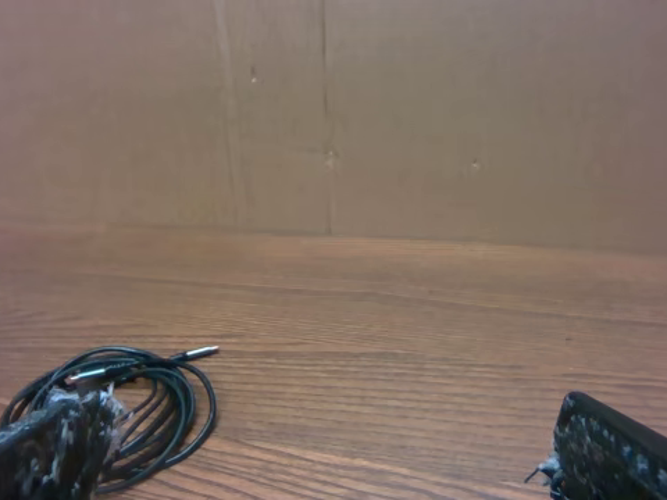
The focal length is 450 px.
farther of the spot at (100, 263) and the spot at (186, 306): The spot at (100, 263).
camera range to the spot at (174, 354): 41.9 centimeters.
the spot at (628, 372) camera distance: 36.3 centimeters.
